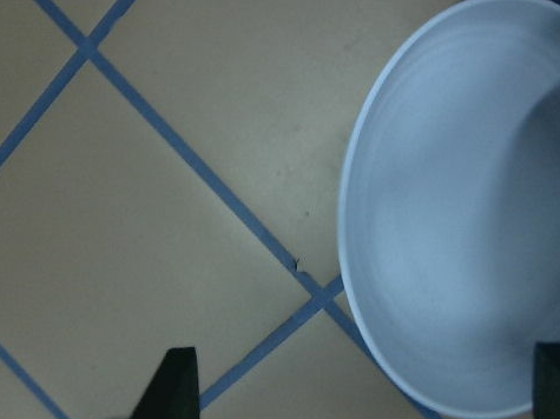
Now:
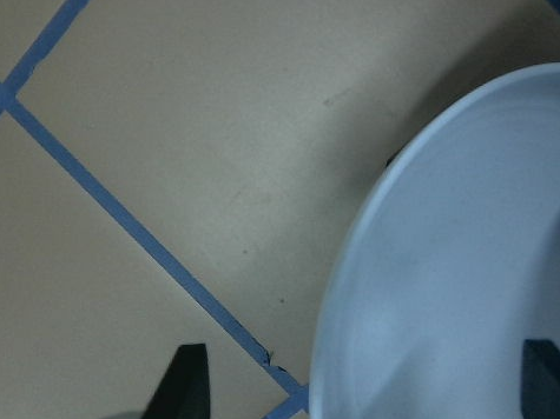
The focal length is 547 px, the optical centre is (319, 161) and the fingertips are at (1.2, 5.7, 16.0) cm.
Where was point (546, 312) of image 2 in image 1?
[512, 205]
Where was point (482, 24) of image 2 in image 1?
out of view
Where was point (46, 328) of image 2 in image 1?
[115, 243]
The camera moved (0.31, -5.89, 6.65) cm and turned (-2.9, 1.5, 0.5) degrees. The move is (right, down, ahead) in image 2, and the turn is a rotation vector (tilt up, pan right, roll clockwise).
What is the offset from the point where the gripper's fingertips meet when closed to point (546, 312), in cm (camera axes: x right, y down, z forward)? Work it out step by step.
In image 1: (512, 205)
Lens distortion: small
With the camera's turn undone = (512, 205) rotated by (2.9, -1.5, -0.5) degrees = (496, 175)
Parallax in y = 175 - 312 = -137 px
Pixels from centre = 175 - 161 = 14 px
Depth = (focal length * move down - pixels from centre * move ahead) / parallax = (547 * (-5.89) - 14 * 6.65) / (-137) = (-3221.83 - 93.1) / (-137) = -3314.93 / (-137) = 24.2 cm
Right of the camera = (x - centre x) * depth / focal length = (546 - 319) * 24.2 / 547 = 10.0 cm
Down from the camera = (y - centre y) * depth / focal length = (312 - 161) * 24.2 / 547 = 6.7 cm
From the fingertips = (right, down, depth) - fingertips = (10.0, 6.7, 24.2) - (1.2, 5.7, 16.0) = (8.8, 1.0, 8.2) cm
Between the fingers? no
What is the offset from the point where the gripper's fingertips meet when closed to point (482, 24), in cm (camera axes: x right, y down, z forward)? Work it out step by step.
In image 1: out of view, so can't triangulate
Depth by eye: about 24.7 cm
Right of the camera = (x - centre x) * depth / focal length = (482 - 319) * 24.7 / 547 = 7.4 cm
Down from the camera = (y - centre y) * depth / focal length = (24 - 161) * 24.7 / 547 = -6.2 cm
From the fingertips = (right, down, depth) - fingertips = (7.4, -6.2, 24.7) - (1.2, 5.7, 16.0) = (6.2, -11.9, 8.7) cm
Between the fingers? no
